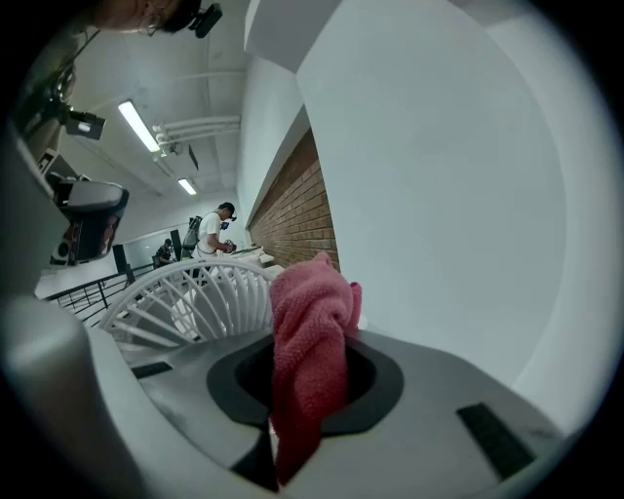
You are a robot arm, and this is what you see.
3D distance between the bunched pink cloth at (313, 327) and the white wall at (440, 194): 21.0 cm
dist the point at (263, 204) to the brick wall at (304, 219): 116.1 cm
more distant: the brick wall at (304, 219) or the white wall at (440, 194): The brick wall
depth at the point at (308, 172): 75.3 cm
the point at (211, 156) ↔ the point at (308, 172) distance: 321.0 cm
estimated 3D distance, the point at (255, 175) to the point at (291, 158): 62.7 cm
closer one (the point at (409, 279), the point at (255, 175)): The point at (409, 279)
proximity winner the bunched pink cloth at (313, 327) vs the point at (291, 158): The bunched pink cloth at (313, 327)
